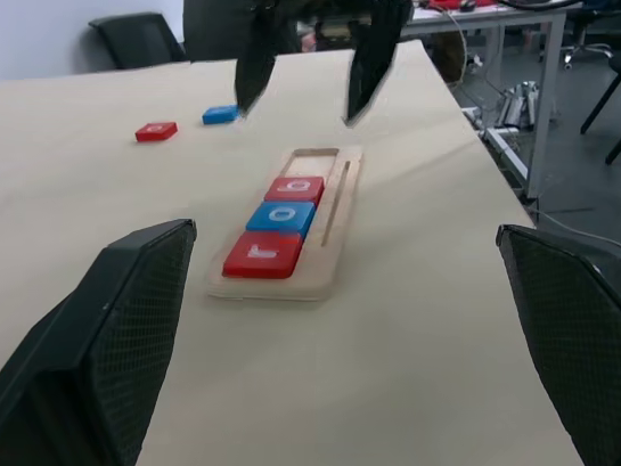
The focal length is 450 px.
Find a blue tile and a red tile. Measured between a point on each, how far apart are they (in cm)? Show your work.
Blue tile: pixel (286, 218), depth: about 22.7 cm
Red tile: pixel (263, 255), depth: about 19.9 cm
Gap across the image: about 1.8 cm
Depth gap = 22.7 - 19.9 = 2.8 cm
Total distance = sqrt(gap across the image^2 + depth gap^2) = sqrt(1.8^2 + 2.8^2) = 3.3 cm
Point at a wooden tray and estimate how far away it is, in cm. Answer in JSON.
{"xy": [334, 164], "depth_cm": 29.5}
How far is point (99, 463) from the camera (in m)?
0.063
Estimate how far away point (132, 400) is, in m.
0.068
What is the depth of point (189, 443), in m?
0.110
